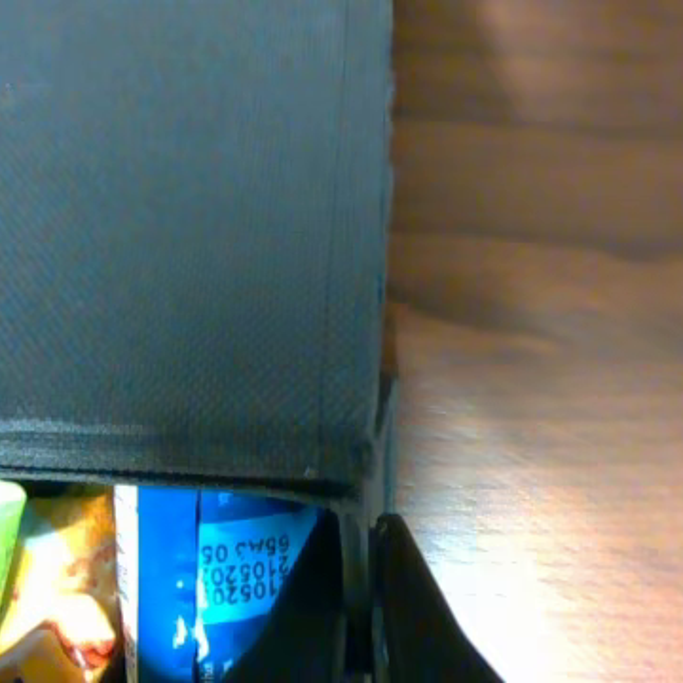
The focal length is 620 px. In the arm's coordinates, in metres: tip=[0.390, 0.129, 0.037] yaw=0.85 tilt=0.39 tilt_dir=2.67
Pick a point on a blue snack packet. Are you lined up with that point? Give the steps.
Blue snack packet: at (209, 541)
Going straight down, the gripper lands at: (371, 476)
Error right in the image ~ -0.022 m
Error up in the image ~ 0.004 m
Image right, in the arm's axes = (cos(yaw), sin(yaw)) = (cos(0.85), sin(0.85)) = (0.660, 0.751)
Image up, in the arm's axes = (-sin(yaw), cos(yaw)) = (-0.751, 0.660)
Move = error right * image right + error up * image up = -0.022 * (0.660, 0.751) + 0.004 * (-0.751, 0.660) = (-0.018, -0.014) m
Goal = tip + move = (0.390, 0.129) + (-0.018, -0.014) = (0.372, 0.115) m
Distance to move = sqrt((-0.018)**2 + (-0.014)**2) = 0.023 m
Lined up (within 0.02 m)? 0.023 >= 0.02, so no
